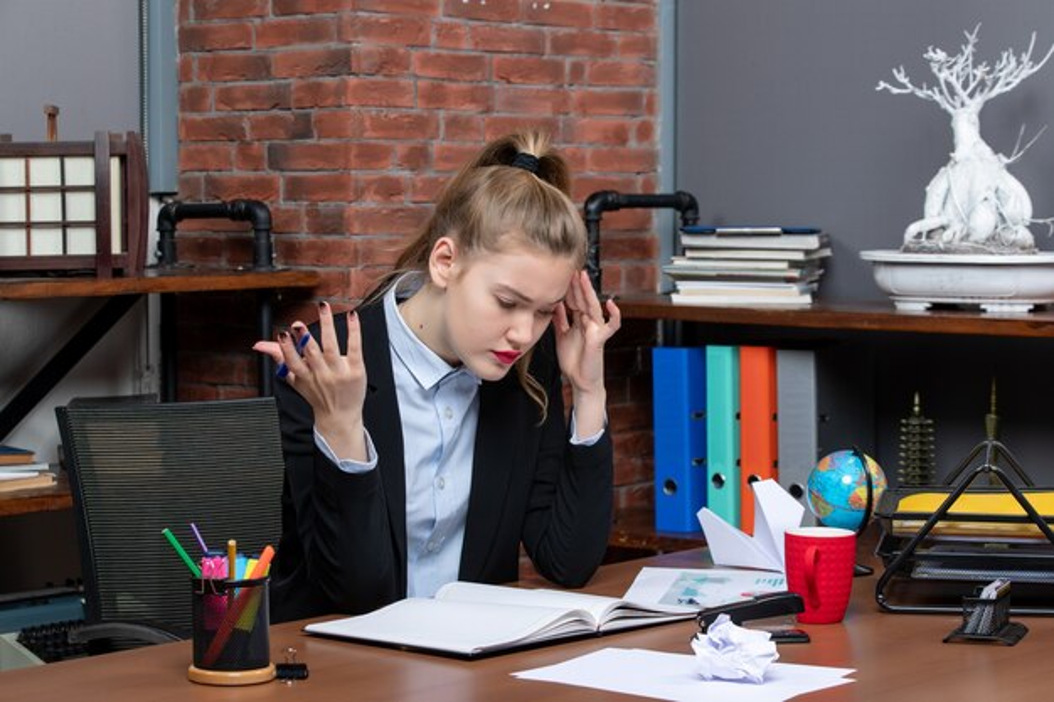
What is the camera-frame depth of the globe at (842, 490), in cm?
240.8
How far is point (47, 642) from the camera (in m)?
3.232
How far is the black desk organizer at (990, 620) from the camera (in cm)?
200.8
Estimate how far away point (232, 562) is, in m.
1.843
